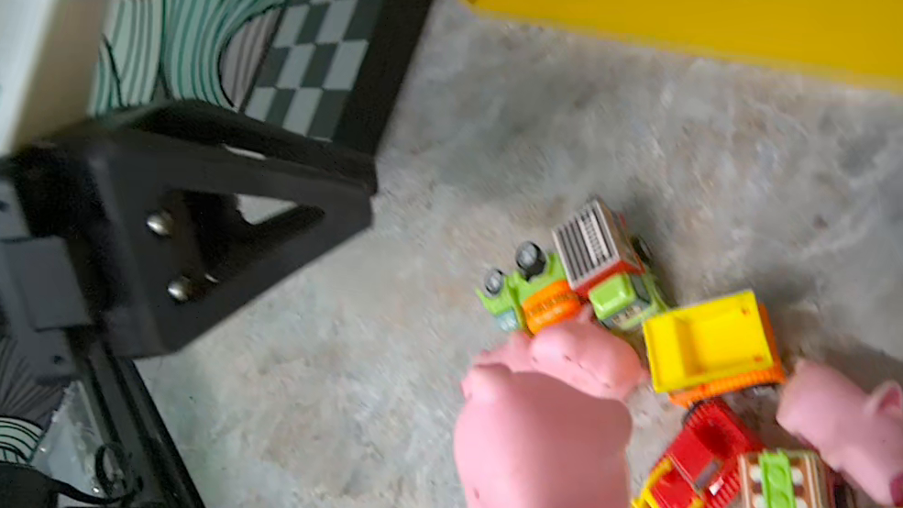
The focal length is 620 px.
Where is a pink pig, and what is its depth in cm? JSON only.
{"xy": [853, 424], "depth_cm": 18.5}
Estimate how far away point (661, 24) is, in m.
0.30
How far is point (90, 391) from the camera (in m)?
0.57
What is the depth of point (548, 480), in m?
0.09
